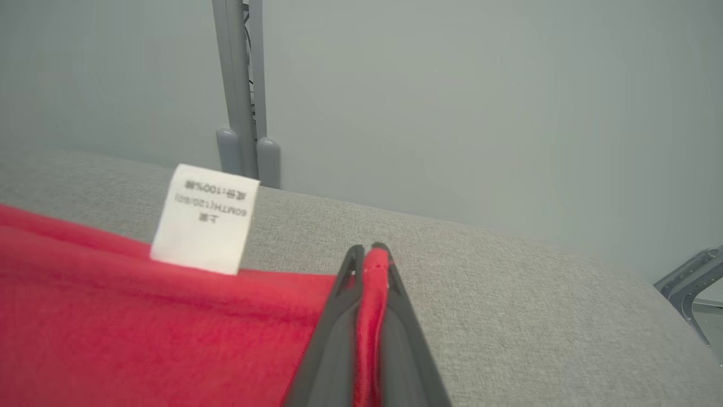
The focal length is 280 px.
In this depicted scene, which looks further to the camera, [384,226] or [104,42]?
[104,42]

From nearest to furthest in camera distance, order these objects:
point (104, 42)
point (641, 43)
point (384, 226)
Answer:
point (384, 226), point (641, 43), point (104, 42)

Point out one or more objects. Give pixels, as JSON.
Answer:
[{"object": "metal brace", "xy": [686, 283]}, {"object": "red hem", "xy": [169, 316]}, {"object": "white care label", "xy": [204, 219]}]

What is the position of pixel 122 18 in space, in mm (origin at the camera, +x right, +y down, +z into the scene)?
(-334, -293, 374)

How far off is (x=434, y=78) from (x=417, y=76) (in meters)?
0.03

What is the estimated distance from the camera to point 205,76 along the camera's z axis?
1.380 ft

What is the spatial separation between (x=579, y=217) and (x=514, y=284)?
449mm

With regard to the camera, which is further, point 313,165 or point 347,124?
point 313,165

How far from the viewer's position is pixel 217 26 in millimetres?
376

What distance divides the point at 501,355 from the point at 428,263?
0.224 ft

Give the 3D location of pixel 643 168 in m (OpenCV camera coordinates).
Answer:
(0.463, -0.097, 0.437)

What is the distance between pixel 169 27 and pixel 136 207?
0.36m

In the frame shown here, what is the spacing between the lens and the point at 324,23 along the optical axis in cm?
36.3

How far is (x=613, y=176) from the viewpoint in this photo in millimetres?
455

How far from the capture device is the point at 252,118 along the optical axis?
0.48 metres

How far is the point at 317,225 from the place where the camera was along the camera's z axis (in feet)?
0.65

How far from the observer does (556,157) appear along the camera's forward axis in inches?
17.56

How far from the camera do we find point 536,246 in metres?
0.23
